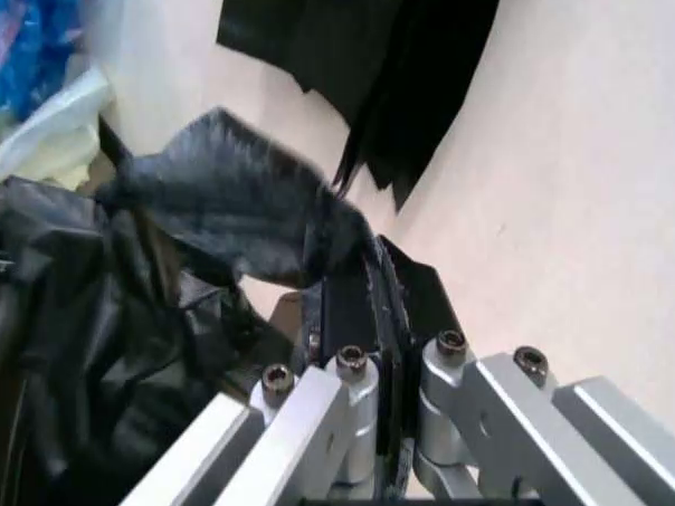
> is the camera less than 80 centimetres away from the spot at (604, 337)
Yes
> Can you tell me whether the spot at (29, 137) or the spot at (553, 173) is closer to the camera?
The spot at (553, 173)
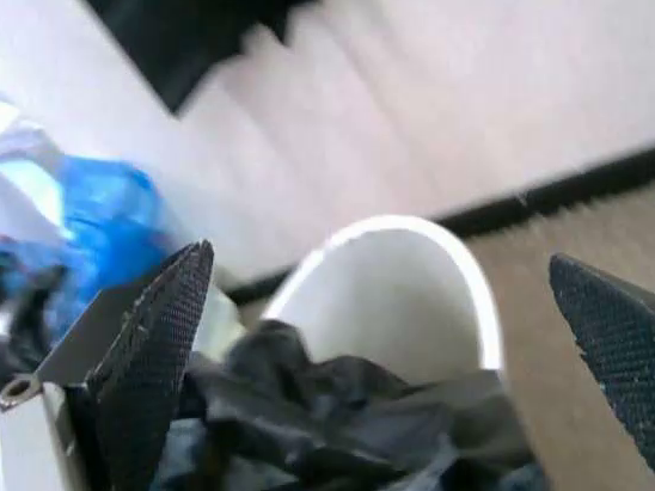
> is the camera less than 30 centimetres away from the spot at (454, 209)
No
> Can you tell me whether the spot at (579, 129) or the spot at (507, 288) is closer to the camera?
The spot at (579, 129)
